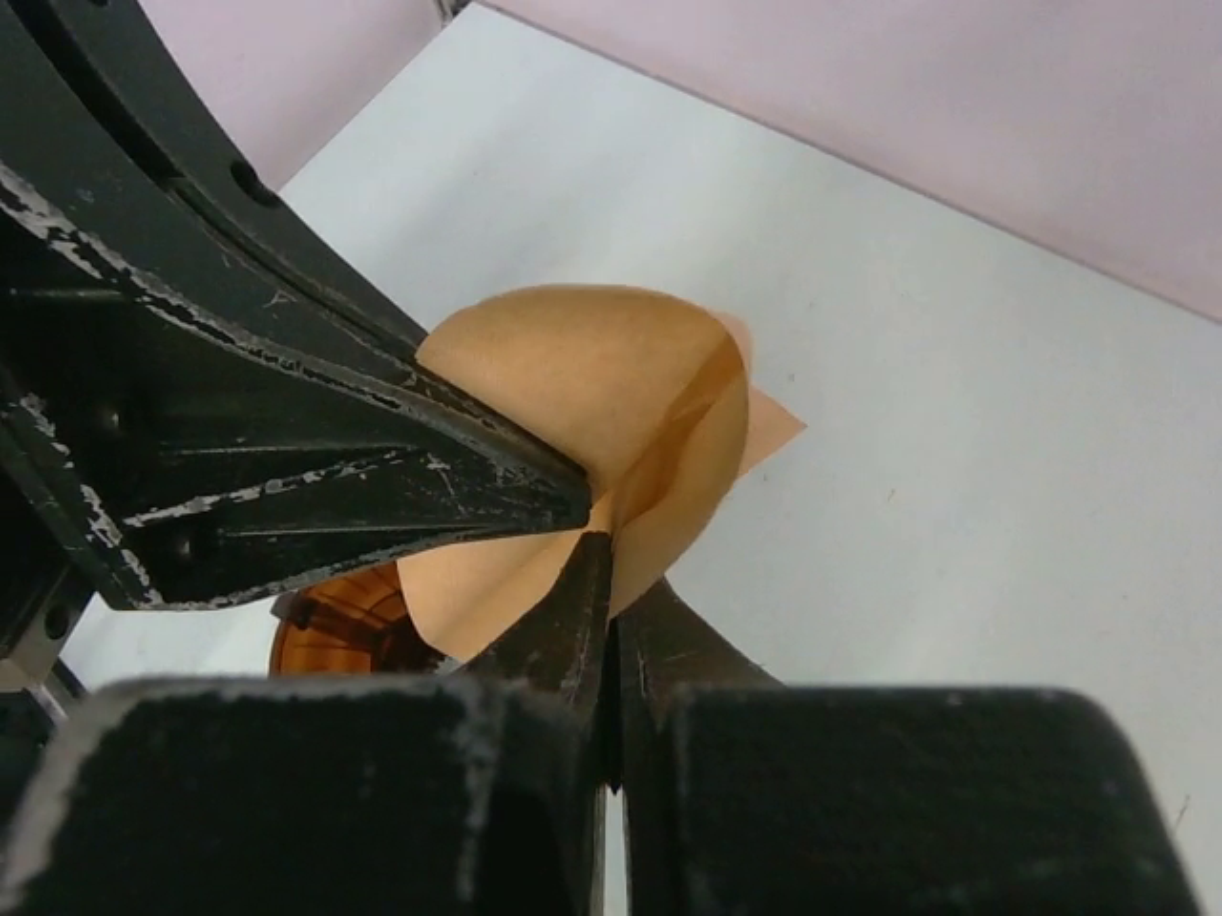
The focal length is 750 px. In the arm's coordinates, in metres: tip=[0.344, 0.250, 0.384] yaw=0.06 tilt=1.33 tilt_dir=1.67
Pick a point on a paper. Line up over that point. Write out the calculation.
Paper: pixel (625, 376)
Going straight down, the gripper lands at: (714, 730)
Gap right in the image ≈ 0.007 m (as if seen from straight overhead; perspective puts the point's pixel left of the landing spot)
Gap up in the image ≈ 0.022 m
Image right, in the arm's axes = (cos(yaw), sin(yaw)) = (cos(0.06), sin(0.06)) = (0.998, 0.060)
Image up, in the arm's axes = (-sin(yaw), cos(yaw)) = (-0.060, 0.998)
Move = gap right * image right + gap up * image up = 0.007 * (0.998, 0.060) + 0.022 * (-0.060, 0.998) = (0.006, 0.022) m
Goal = tip + move = (0.344, 0.250) + (0.006, 0.022) = (0.350, 0.272) m
Length of the move = sqrt(0.006^2 + 0.022^2) = 0.023 m
Lined up before the move (within 0.02 m)? 0.023 >= 0.02, so no
